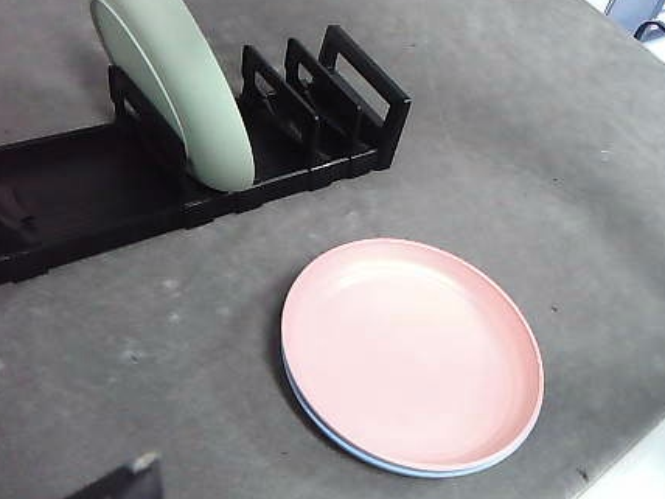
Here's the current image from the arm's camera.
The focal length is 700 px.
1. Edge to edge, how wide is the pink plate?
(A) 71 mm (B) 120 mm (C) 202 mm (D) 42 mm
C
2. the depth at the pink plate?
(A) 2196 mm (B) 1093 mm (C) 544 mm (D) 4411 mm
C
